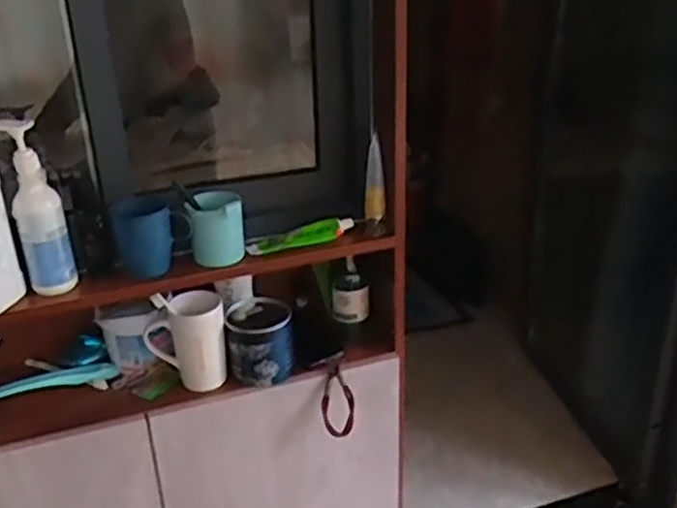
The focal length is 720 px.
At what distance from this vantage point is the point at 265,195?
3.961 ft

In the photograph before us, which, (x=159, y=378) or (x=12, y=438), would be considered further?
(x=159, y=378)

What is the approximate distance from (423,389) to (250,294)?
1.127 meters

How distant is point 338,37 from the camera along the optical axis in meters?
1.085

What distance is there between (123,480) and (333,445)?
354 millimetres

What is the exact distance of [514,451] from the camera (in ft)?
7.110

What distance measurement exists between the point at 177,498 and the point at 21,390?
0.311 m

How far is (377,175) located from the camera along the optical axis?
1140 mm

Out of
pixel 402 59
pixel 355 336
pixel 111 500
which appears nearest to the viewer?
pixel 402 59

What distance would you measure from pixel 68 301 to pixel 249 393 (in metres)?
0.317

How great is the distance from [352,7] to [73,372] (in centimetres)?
74.5

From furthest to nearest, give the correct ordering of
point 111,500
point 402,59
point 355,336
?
point 355,336 → point 111,500 → point 402,59

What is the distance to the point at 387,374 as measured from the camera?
47.83 inches

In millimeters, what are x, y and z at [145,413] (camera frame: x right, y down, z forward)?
(-301, 249, 1108)

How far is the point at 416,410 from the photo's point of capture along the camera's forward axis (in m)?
2.164

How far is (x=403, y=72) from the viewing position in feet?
3.323

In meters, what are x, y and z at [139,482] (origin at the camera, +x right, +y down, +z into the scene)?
(-0.320, 0.368, 1.144)

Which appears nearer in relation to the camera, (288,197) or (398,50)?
(398,50)

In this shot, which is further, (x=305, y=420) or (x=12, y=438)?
(x=305, y=420)

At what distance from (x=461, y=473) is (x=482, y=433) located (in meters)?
0.177

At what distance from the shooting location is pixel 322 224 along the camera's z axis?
1.157 m

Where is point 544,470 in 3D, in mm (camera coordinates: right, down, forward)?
(601, 631, 2112)

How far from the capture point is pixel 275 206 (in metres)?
1.215
